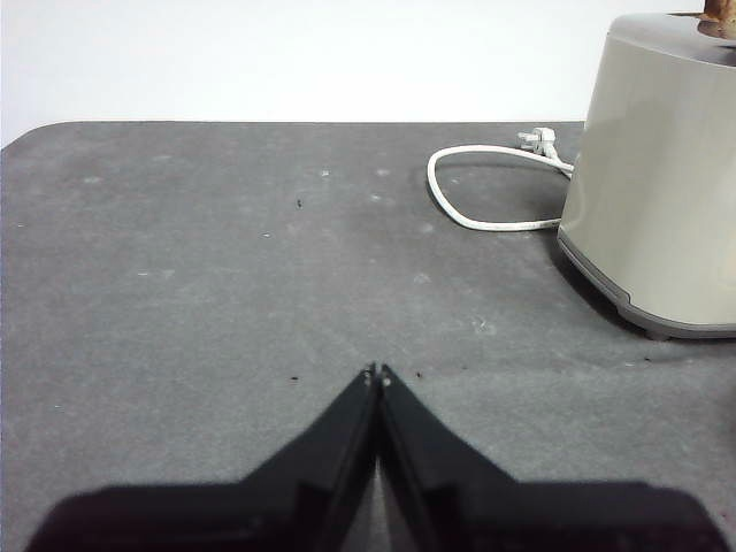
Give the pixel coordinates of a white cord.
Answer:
(493, 225)

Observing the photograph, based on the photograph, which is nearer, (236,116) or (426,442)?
(426,442)

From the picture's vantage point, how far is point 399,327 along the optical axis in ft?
1.161

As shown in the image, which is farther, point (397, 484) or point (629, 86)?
point (629, 86)

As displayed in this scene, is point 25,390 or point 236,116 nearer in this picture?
point 25,390

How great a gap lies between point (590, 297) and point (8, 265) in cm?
44.2

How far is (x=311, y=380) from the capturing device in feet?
1.009

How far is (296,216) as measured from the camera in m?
0.492

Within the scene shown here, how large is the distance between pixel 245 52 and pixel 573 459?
647 millimetres

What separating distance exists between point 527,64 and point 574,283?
47.4 cm

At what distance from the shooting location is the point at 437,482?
0.077 m

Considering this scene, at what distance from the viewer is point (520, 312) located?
0.373 metres

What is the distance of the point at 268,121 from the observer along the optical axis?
75.3 centimetres

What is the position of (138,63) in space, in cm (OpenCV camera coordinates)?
(-31.3, -28.1, 69.2)

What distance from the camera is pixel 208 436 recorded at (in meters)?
0.271

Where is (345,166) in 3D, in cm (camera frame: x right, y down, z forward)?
(-3.6, -13.0, 61.0)

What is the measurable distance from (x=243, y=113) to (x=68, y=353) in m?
0.508

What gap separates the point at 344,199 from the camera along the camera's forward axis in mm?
530
